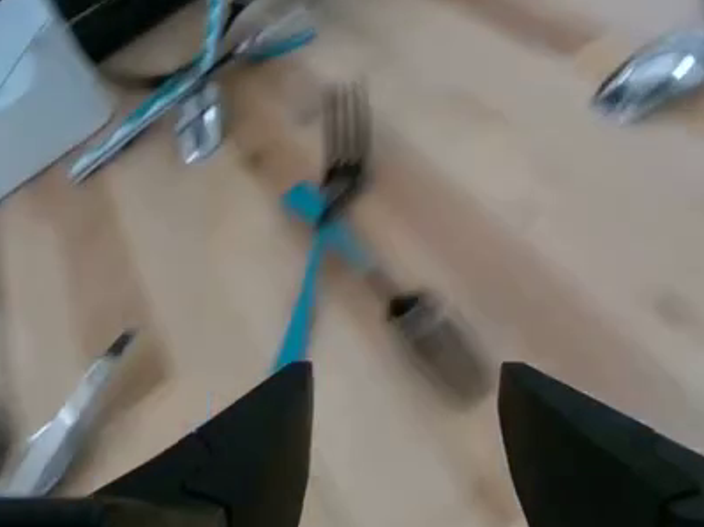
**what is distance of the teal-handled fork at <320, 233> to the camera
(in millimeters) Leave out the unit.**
305

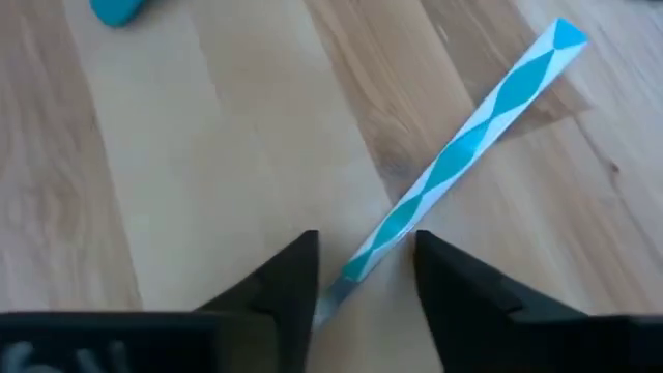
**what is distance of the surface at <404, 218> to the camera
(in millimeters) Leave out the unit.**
101

